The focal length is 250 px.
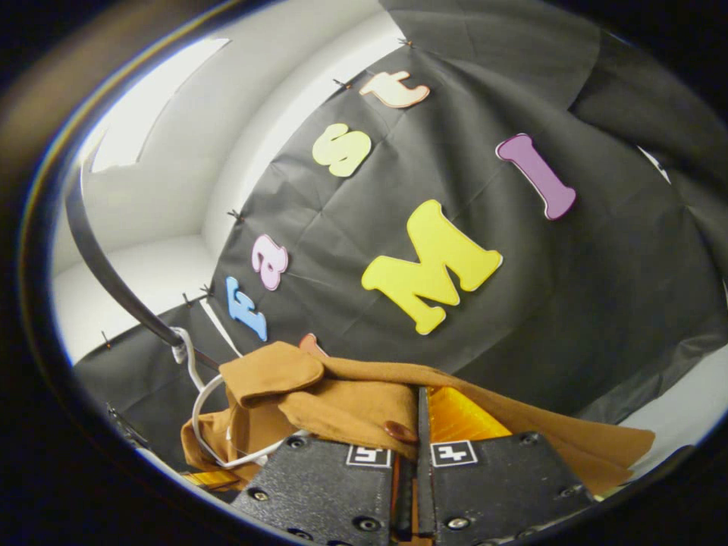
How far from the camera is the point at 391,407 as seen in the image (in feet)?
0.314

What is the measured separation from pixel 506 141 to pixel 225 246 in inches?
46.35

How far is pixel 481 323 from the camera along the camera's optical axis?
57.8 cm

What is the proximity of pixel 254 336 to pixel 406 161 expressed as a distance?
0.954 m

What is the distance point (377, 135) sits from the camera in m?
0.672

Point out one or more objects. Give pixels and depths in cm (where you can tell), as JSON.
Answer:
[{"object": "brown button", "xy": [402, 430], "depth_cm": 7.5}, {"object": "white hanger", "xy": [197, 406]}]

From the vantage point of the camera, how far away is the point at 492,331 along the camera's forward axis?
0.569m

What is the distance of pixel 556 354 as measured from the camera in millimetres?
508

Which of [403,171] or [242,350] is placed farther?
[242,350]

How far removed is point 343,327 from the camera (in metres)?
0.766

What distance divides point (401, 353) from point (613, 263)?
2.343 feet

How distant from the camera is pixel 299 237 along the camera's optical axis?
2.646ft

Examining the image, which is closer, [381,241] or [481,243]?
[481,243]

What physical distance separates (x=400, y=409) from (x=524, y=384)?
2.390 ft

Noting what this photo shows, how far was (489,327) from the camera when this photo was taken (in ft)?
1.872

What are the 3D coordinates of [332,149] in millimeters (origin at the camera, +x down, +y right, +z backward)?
(-478, -130, -740)

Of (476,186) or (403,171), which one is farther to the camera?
(403,171)

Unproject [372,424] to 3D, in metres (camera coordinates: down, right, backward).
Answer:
(0.068, 0.000, -0.080)
